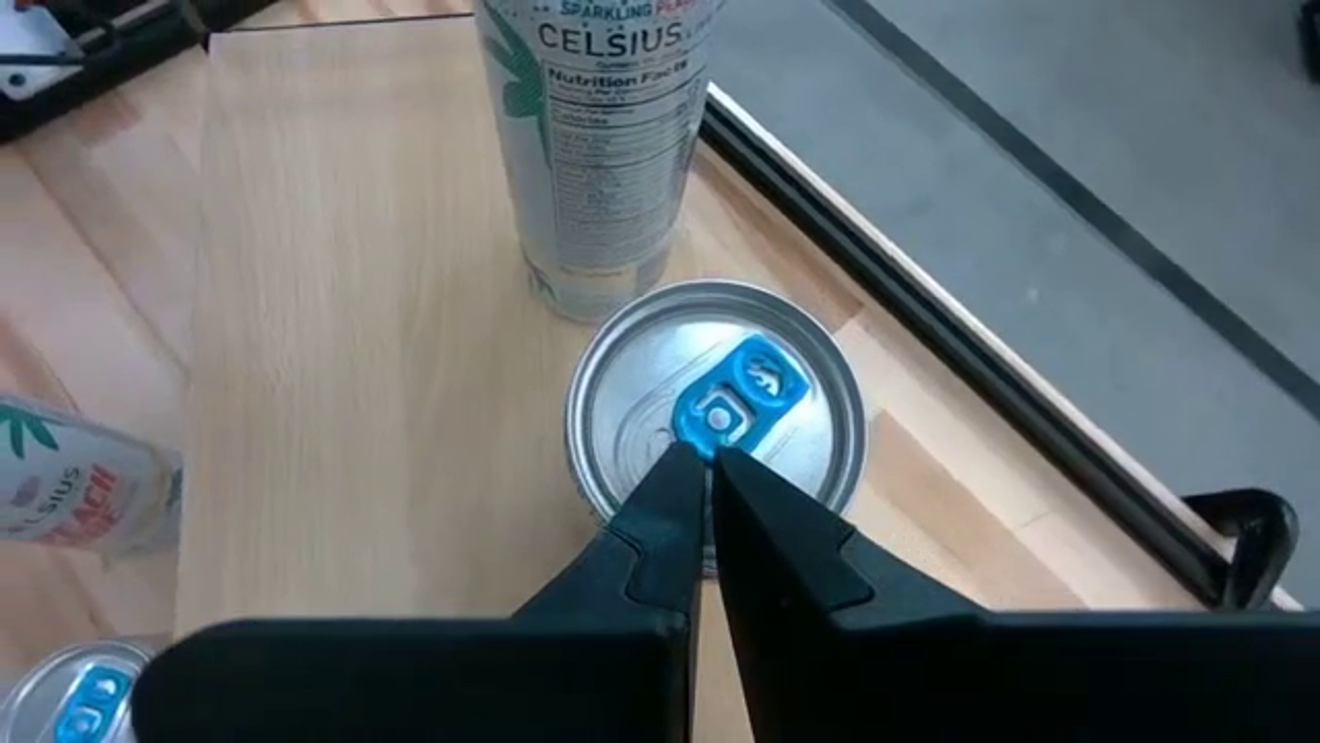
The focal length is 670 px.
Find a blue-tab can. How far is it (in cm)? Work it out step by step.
Position in the image: (712, 368)
Edge pixels: (567, 402), (859, 394)
Span in the image = sqrt((859 - 567)**2 + (402 - 394)**2) = 292 px
Real span ~ 5.5 cm
Distance from the camera = focal length * real span / span in the image = 670 * 5.5 / 292 = 12.6 cm
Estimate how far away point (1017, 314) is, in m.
1.408
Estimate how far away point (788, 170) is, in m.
0.451
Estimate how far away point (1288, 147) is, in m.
1.615
